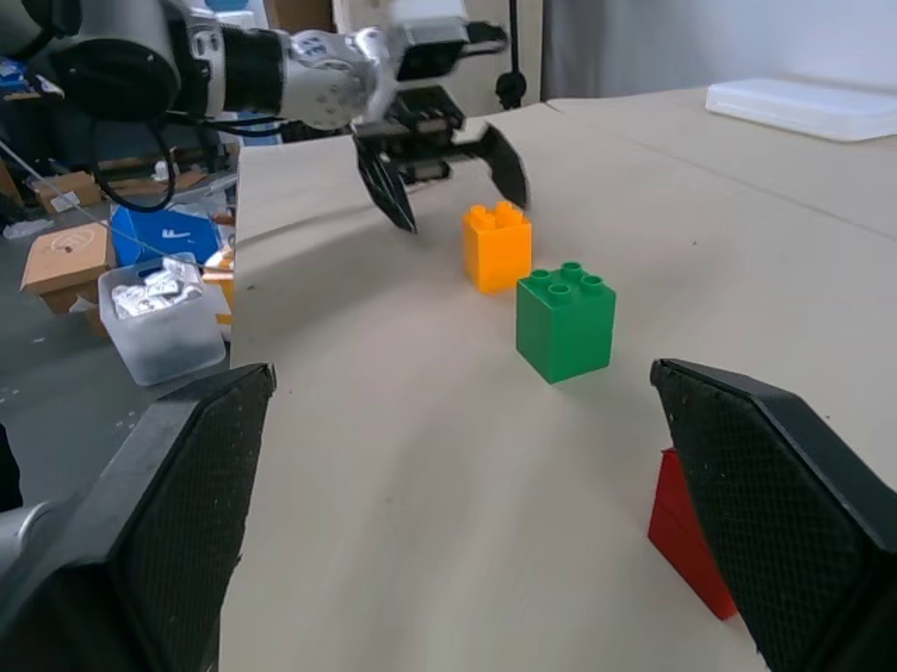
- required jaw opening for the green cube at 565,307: 4.2 cm
